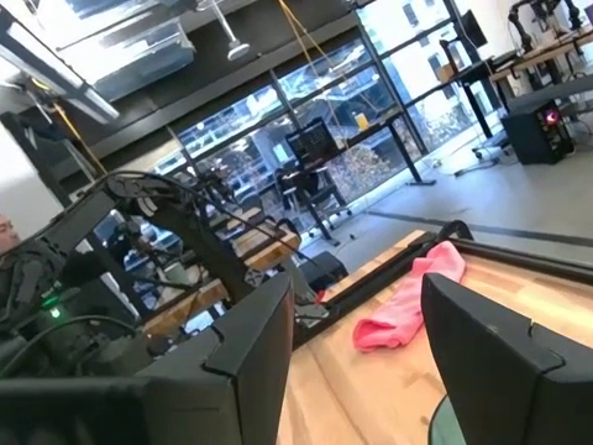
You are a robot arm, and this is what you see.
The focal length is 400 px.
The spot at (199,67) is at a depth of 4.5 m.
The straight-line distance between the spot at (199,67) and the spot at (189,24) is 0.4 m.
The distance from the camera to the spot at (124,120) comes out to 4.5 m.
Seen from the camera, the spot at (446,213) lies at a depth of 3.5 m.
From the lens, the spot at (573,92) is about 3.1 m away.
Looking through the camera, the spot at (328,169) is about 4.7 m away.
